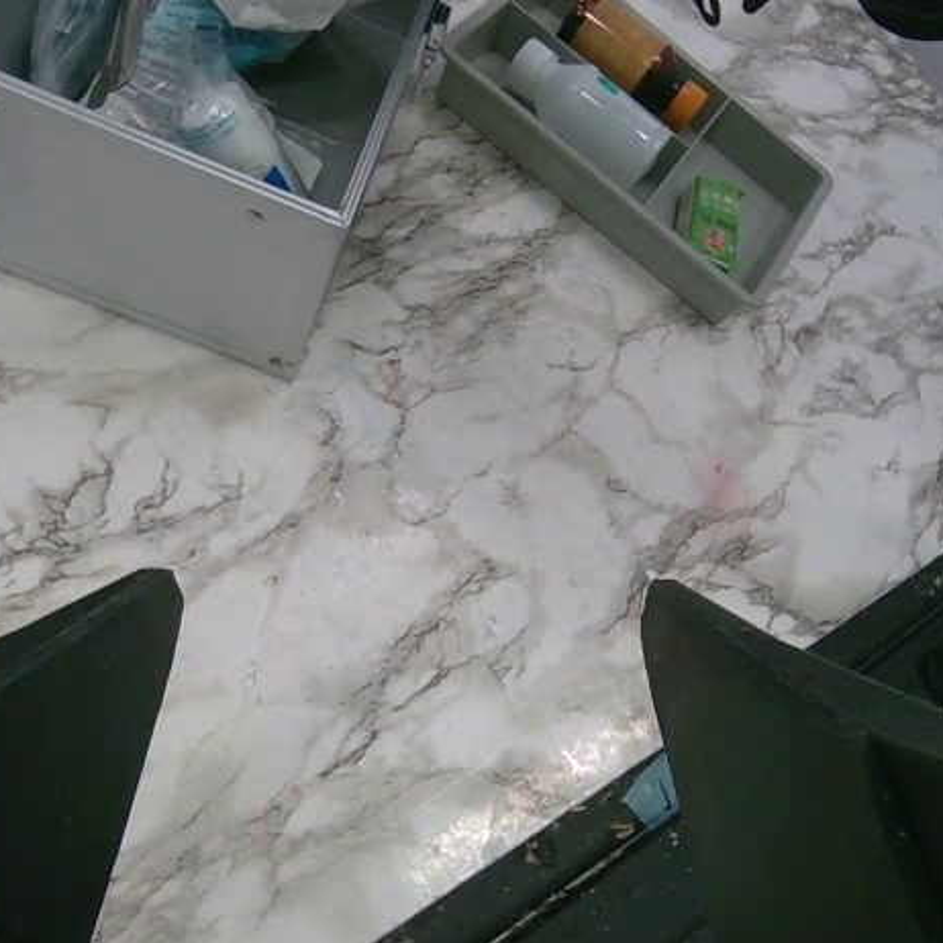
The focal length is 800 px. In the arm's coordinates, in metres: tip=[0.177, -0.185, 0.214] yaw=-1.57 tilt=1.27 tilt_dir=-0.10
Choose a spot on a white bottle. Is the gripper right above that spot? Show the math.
White bottle: pixel (578, 103)
Spot straight below the gripper: (271, 722)
Gap right in the image ≈ 0.143 m
Gap up in the image ≈ 0.342 m
Image right, in the arm's axes = (cos(yaw), sin(yaw)) = (cos(-1.57), sin(-1.57)) = (0.001, -1.000)
Image up, in the arm's axes = (-sin(yaw), cos(yaw)) = (1.000, 0.001)
Move = gap right × image right + gap up × image up = 0.143 × (0.001, -1.000) + 0.342 × (1.000, 0.001) = (0.342, -0.143) m
Goal = tip + move = (0.177, -0.185) + (0.342, -0.143) = (0.519, -0.328) m
Length of the move = √(0.342² + (-0.143)²) = 0.371 m
Lined up (within 0.02 m)? 0.371 ≥ 0.02, so no
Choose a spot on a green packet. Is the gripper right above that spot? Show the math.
Green packet: pixel (709, 203)
Spot straight below the gripper: (271, 722)
Gap right in the image ≈ 0.237 m
Gap up in the image ≈ 0.310 m
Image right, in the arm's axes = (cos(yaw), sin(yaw)) = (cos(-1.57), sin(-1.57)) = (0.001, -1.000)
Image up, in the arm's axes = (-sin(yaw), cos(yaw)) = (1.000, 0.001)
Move = gap right × image right + gap up × image up = 0.237 × (0.001, -1.000) + 0.310 × (1.000, 0.001) = (0.310, -0.237) m
Goal = tip + move = (0.177, -0.185) + (0.310, -0.237) = (0.487, -0.422) m
Length of the move = √(0.310² + (-0.237)²) = 0.390 m
Lined up (within 0.02 m)? 0.390 ≥ 0.02, so no
